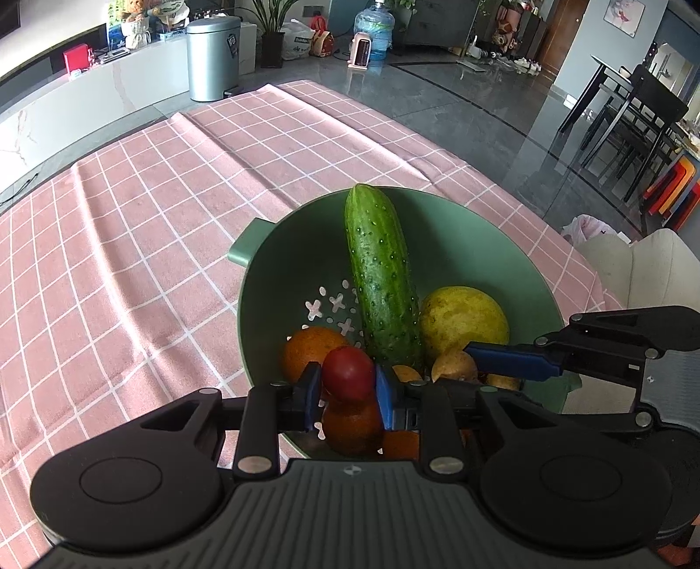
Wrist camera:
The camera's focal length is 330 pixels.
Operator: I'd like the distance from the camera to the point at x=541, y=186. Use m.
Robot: Approximately 1.279 m
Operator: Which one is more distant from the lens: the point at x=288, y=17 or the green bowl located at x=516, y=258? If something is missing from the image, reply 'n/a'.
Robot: The point at x=288, y=17
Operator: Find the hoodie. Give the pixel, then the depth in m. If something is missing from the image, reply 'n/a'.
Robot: n/a
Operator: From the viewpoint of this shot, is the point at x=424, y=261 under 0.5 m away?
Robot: Yes
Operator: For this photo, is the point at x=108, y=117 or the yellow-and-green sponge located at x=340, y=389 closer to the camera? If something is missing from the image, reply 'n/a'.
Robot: n/a
